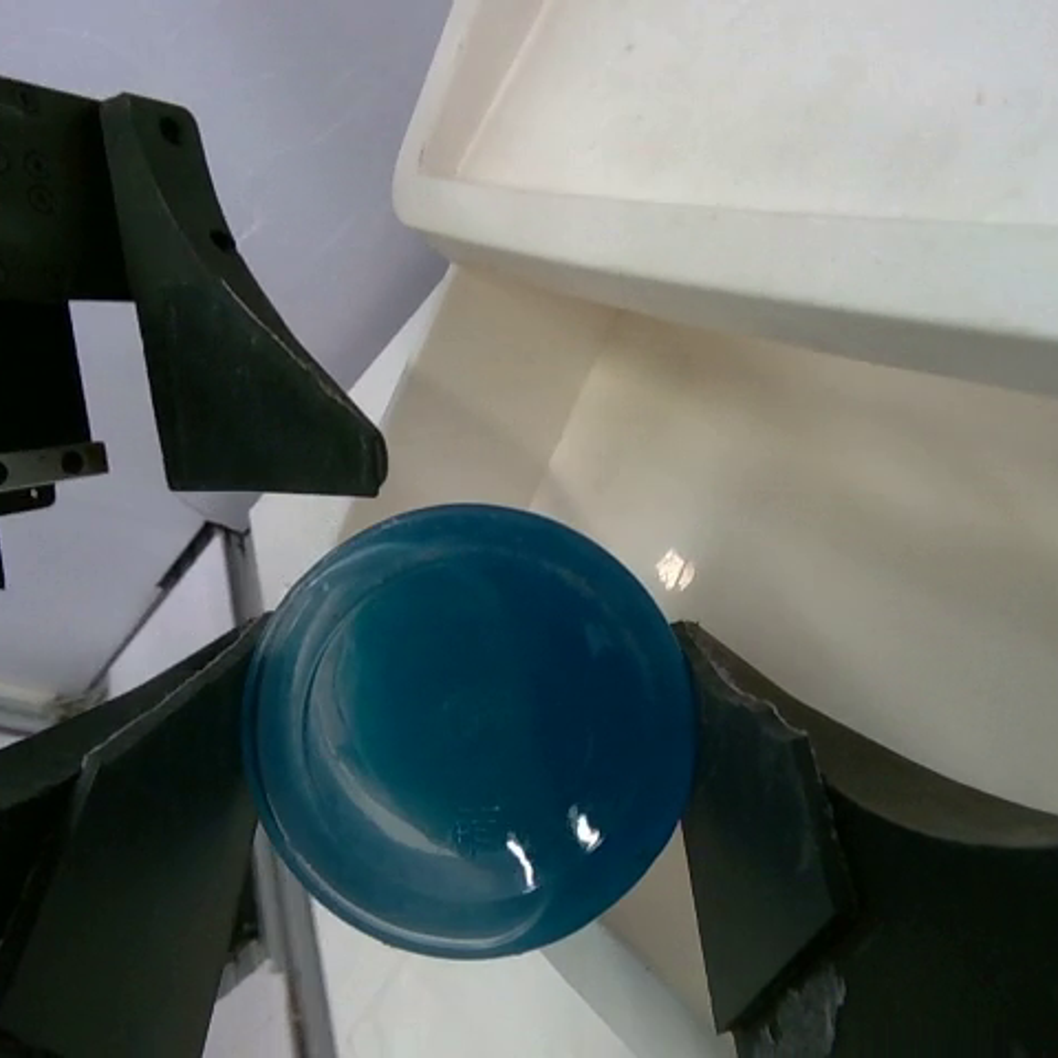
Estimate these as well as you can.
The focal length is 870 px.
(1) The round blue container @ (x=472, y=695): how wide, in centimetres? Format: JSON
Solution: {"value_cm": 6.1}
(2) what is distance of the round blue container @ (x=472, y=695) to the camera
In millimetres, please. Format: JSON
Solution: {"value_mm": 118}
